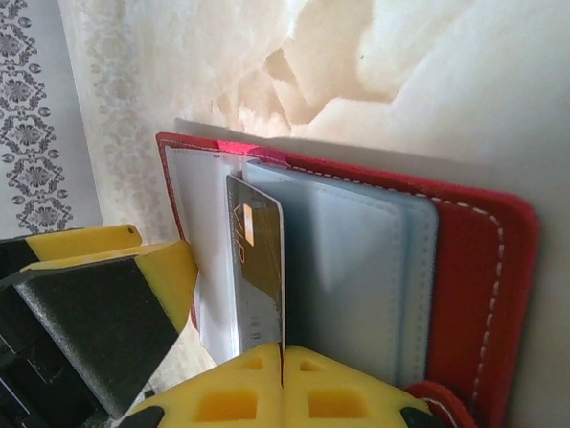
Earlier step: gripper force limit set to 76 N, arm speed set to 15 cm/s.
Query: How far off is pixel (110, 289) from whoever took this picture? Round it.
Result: about 5 inches
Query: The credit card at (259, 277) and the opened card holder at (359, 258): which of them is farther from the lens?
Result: the credit card
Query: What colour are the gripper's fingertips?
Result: Yellow.
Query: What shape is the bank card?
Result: It is a flat rectangle with rounded corners.
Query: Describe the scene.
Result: An open red card holder with clear plastic sleeves lies on a pale, marble-look surface. A bank card stands up from the sleeves at the tips of a yellow gripper. Part of a black and yellow device is at the left, near a dark ornate pattern on a grey background.
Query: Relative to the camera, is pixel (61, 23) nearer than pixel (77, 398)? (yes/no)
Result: no
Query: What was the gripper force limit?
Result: The gripper force limit was 76 N.
